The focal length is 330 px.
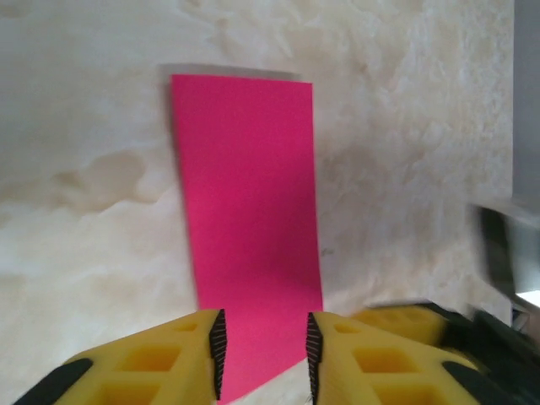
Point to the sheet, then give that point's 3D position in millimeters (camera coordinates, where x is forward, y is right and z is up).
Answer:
[249, 212], at (208, -9, -4)

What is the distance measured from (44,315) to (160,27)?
0.149 m

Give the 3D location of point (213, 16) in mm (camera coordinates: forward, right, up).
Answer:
(187, -29, 108)

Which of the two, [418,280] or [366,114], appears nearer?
[366,114]

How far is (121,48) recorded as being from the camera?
15.8 cm

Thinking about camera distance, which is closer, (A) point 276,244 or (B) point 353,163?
(A) point 276,244

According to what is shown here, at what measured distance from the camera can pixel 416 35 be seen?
325 millimetres

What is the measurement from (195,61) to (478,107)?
404 mm

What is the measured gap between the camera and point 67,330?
14.9cm

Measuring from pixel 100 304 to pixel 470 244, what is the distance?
0.435m

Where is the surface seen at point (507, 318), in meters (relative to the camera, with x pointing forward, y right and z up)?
(0.527, 0.390, -0.182)

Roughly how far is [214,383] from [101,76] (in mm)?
142

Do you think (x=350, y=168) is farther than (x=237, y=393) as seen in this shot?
Yes

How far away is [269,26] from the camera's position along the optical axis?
0.213 m

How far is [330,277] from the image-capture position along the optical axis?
258 mm

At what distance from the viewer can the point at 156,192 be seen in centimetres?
17.2

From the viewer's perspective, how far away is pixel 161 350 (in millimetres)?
72

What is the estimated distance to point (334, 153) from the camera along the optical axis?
255 millimetres
